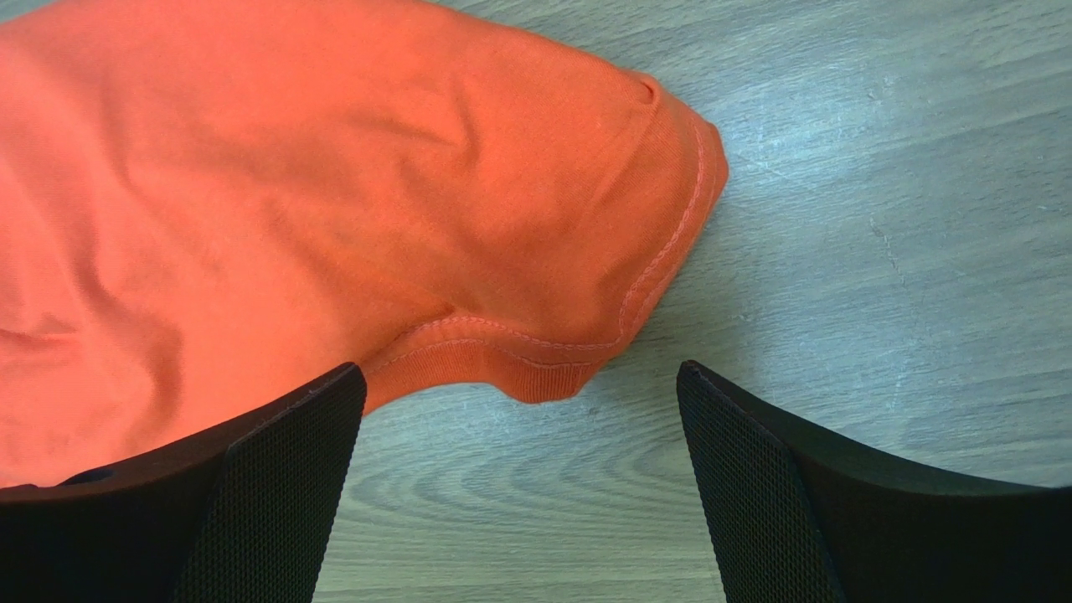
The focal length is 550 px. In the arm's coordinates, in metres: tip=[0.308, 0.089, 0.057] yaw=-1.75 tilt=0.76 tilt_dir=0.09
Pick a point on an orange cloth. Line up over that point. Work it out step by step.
Orange cloth: pixel (325, 182)
Going straight down, the gripper lands at: (547, 352)
Error right in the image ≈ -0.070 m
Error up in the image ≈ 0.056 m
Image right, in the arm's axes = (cos(yaw), sin(yaw)) = (cos(-1.75), sin(-1.75)) = (-0.178, -0.984)
Image up, in the arm's axes = (-sin(yaw), cos(yaw)) = (0.984, -0.178)
Move = error right × image right + error up × image up = -0.070 × (-0.178, -0.984) + 0.056 × (0.984, -0.178) = (0.068, 0.059) m
Target = tip + move = (0.308, 0.089) + (0.068, 0.059) = (0.376, 0.148) m
Distance to move = √(0.068² + 0.059²) = 0.090 m
Already lined up (within 0.02 m)? 0.090 ≥ 0.02, so no
